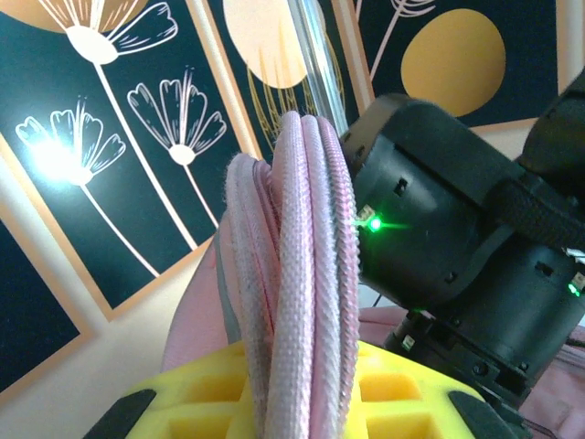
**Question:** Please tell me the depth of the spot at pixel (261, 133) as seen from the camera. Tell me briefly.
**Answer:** 0.664 meters, roughly.

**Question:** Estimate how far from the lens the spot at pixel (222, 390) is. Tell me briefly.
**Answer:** Somewhere near 0.072 meters.

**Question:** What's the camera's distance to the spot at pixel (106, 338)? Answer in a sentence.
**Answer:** It's 0.446 meters away.

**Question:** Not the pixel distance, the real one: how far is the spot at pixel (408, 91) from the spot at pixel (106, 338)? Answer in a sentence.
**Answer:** The distance is about 0.666 meters.

